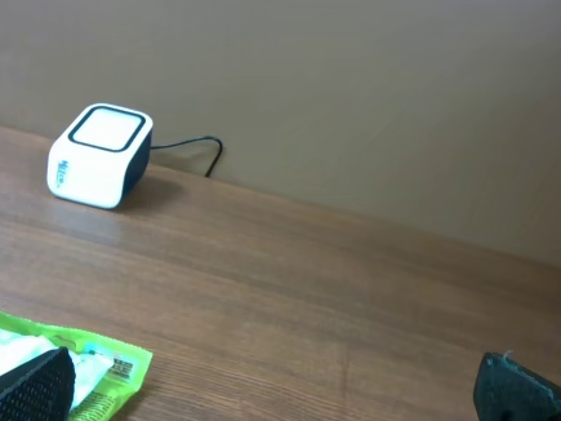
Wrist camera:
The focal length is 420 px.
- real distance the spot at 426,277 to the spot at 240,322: 26 centimeters
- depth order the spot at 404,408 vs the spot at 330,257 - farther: the spot at 330,257
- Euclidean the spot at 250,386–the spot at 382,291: 21 centimeters
